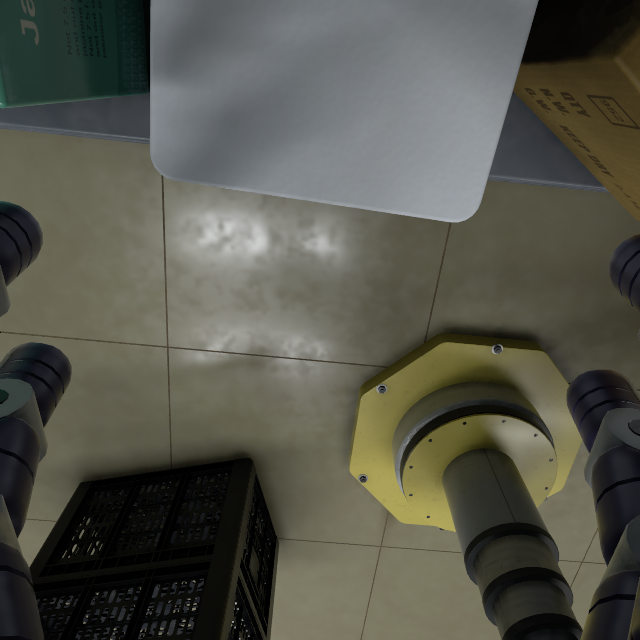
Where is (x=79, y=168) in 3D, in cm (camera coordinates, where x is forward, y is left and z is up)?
(102.8, 48.5, 30.5)

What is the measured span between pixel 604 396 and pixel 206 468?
1.274 m

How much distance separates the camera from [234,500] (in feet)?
3.944

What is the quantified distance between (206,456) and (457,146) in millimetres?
1219

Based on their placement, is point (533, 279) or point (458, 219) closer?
point (458, 219)

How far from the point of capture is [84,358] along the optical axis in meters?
1.218

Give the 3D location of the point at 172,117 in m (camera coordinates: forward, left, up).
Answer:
(0.271, 0.078, 0.107)

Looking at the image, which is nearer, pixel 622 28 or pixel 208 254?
pixel 622 28

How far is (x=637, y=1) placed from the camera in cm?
24.3

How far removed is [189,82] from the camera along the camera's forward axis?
0.263m

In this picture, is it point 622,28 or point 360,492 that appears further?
point 360,492

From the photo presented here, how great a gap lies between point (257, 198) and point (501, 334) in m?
0.633

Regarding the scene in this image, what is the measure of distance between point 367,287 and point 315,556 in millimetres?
861

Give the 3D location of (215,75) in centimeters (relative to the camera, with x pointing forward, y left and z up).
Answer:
(26.2, 5.4, 12.5)

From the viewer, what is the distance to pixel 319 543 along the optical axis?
1480 millimetres

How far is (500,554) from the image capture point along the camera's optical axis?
90.4 cm

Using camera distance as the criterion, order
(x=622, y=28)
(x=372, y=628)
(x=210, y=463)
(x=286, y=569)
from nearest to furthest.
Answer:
(x=622, y=28)
(x=210, y=463)
(x=286, y=569)
(x=372, y=628)

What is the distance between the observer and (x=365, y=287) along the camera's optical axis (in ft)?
3.724

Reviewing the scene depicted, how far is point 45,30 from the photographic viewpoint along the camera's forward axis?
0.826 ft

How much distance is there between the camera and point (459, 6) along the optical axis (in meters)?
0.248

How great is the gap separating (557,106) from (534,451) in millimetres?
946

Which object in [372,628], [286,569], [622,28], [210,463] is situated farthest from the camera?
[372,628]
